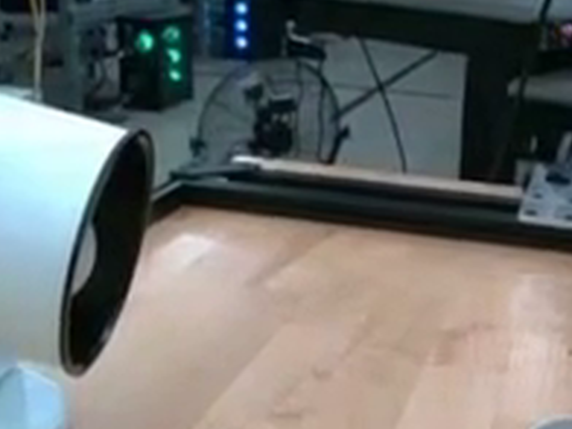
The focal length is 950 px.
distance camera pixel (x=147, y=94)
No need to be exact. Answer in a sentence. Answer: Pixel (x=147, y=94) appears at a camera distance of 3.80m.
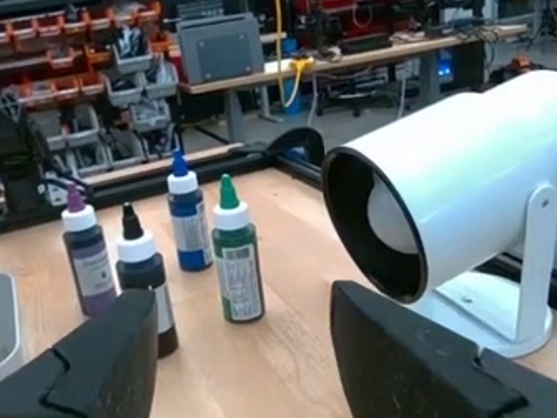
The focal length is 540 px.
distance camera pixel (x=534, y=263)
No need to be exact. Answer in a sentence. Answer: Pixel (x=534, y=263) appears at a camera distance of 0.35m.
